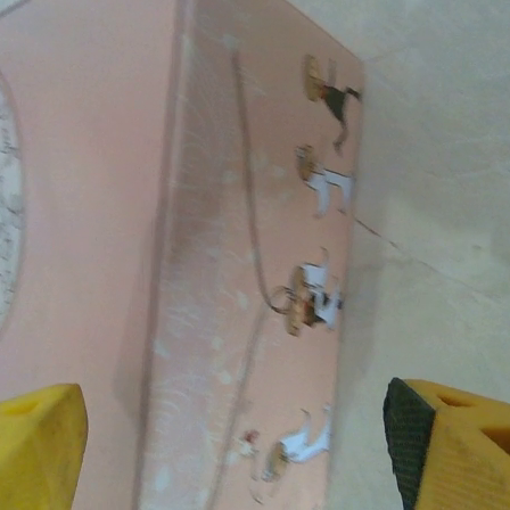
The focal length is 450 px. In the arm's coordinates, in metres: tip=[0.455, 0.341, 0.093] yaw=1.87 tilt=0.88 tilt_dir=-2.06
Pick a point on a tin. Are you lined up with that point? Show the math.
Tin: pixel (64, 248)
Where the gripper would land if it went straight down: (380, 363)
Gap right in the image ≈ -0.053 m
Gap up in the image ≈ 0.036 m
Image right, in the arm's axes = (cos(yaw), sin(yaw)) = (cos(1.87), sin(1.87)) = (-0.295, 0.956)
Image up, in the arm's axes = (-sin(yaw), cos(yaw)) = (-0.956, -0.295)
Move = gap right × image right + gap up × image up = -0.053 × (-0.295, 0.956) + 0.036 × (-0.956, -0.295) = (-0.019, -0.061) m
Target = tip + move = (0.455, 0.341) + (-0.019, -0.061) = (0.436, 0.280) m
Length of the move = √((-0.019)² + (-0.061)²) = 0.064 m
Lined up (within 0.02 m)? 0.064 ≥ 0.02, so no
